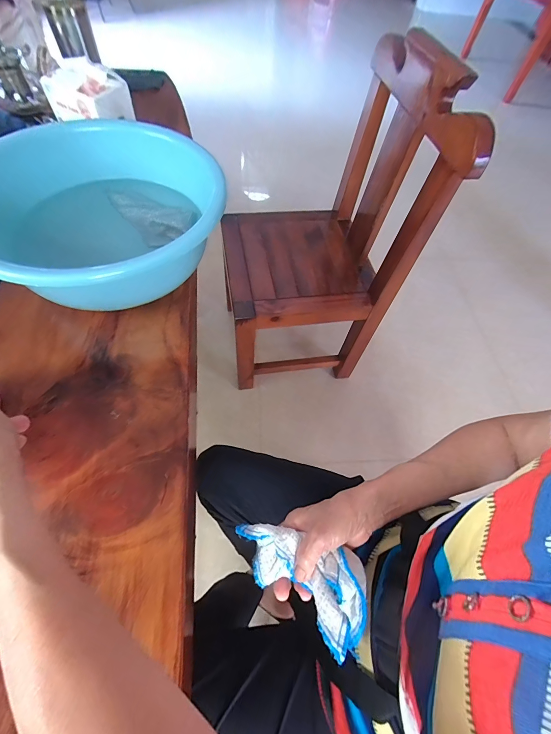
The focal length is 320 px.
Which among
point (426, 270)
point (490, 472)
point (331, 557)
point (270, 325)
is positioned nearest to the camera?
point (331, 557)

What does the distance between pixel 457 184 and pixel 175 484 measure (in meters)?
0.68

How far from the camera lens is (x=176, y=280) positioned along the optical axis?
1.465ft

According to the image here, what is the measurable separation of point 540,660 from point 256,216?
3.637ft

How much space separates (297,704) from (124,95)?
1.05m

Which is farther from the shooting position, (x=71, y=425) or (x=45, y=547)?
(x=71, y=425)

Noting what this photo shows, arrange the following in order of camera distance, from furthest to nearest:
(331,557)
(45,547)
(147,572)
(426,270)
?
(426,270), (331,557), (147,572), (45,547)

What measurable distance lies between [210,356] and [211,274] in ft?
1.20

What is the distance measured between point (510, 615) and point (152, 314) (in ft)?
1.48

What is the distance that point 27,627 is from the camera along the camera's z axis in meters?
0.17

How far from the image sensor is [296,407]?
3.832ft

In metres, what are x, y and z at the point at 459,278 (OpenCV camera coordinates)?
(0.888, -0.429, 1.529)

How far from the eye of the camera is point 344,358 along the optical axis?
1.18m

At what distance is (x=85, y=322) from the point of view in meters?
0.41

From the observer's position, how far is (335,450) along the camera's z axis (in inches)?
43.80

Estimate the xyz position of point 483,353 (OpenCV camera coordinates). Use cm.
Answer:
(89.5, -5.8, 136.7)

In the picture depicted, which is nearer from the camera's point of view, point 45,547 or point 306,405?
point 45,547

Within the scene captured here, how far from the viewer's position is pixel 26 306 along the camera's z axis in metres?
0.42

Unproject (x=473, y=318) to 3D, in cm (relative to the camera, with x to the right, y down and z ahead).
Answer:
(90.8, -22.3, 145.4)

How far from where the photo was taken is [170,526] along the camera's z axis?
0.30 meters

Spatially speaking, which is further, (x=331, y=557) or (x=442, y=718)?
(x=331, y=557)

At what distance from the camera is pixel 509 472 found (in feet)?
1.22

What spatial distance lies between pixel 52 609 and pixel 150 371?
0.25m
